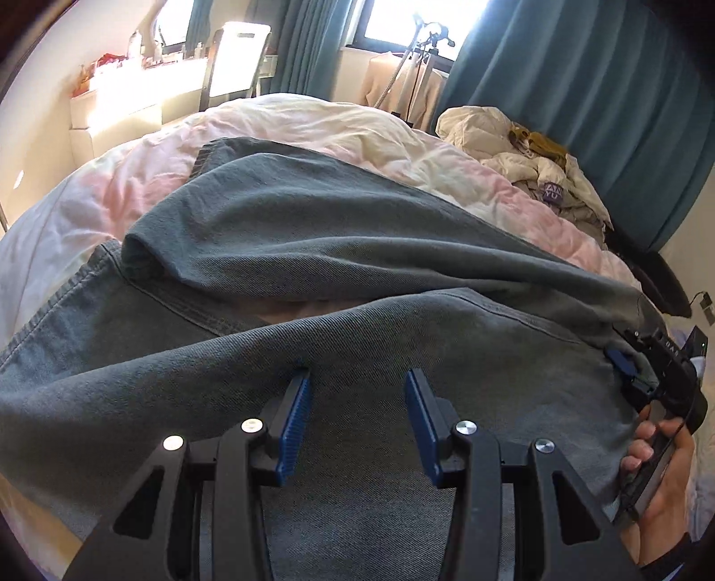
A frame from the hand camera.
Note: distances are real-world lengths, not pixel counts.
- line length the point at x=224, y=370 to the point at x=200, y=141: 13.5 inches.
- the point at x=174, y=338 camera depth: 5.8 inches.
- depth reading for the point at x=351, y=489: 4.9 inches.
